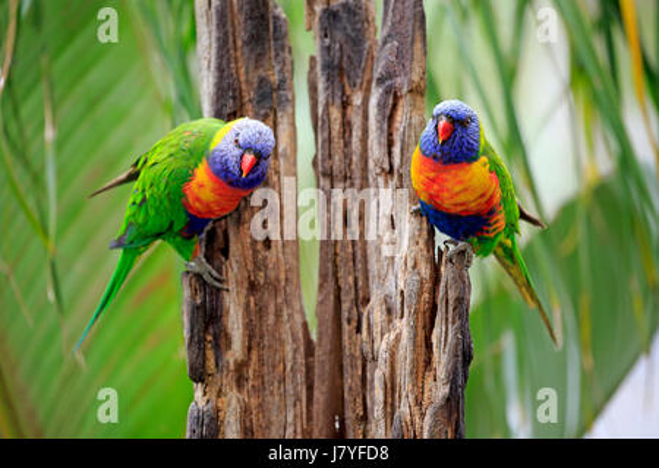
The estimated depth of the bird with blue head at (x=472, y=193) from the camera is 72.6 centimeters.
The true width of the bird with blue head at (x=472, y=193) is 7.9 centimeters.
